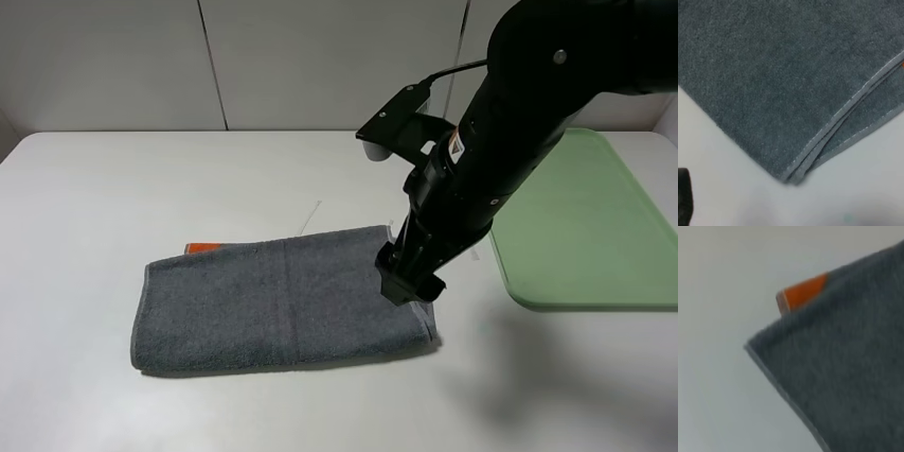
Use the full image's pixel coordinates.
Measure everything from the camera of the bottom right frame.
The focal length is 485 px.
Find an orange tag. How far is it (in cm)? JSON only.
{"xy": [803, 291], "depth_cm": 37.5}
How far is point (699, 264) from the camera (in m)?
0.394
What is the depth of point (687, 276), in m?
0.389
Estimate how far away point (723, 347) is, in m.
0.366
